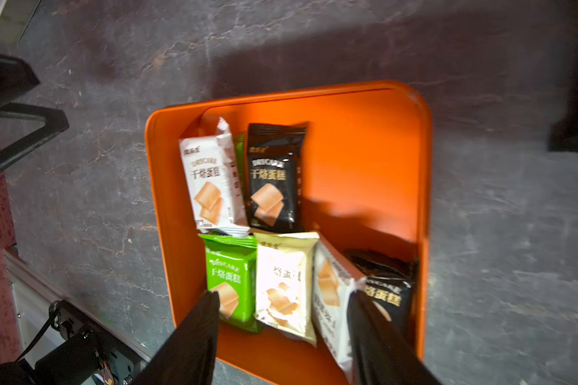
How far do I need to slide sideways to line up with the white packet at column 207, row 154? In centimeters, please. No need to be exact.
6 centimeters to the left or so.
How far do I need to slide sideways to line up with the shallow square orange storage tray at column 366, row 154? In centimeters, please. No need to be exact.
6 centimeters to the right or so.
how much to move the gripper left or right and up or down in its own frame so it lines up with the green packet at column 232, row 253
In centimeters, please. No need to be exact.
Shift 4 centimeters to the left and 7 centimeters down.
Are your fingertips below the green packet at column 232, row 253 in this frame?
Yes.
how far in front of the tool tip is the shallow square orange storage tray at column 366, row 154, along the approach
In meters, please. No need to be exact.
I'd say 0.10 meters.
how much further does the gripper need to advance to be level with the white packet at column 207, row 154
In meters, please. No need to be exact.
Looks like 0.12 meters.
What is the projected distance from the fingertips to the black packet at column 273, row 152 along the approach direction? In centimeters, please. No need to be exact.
Looks like 11 centimeters.
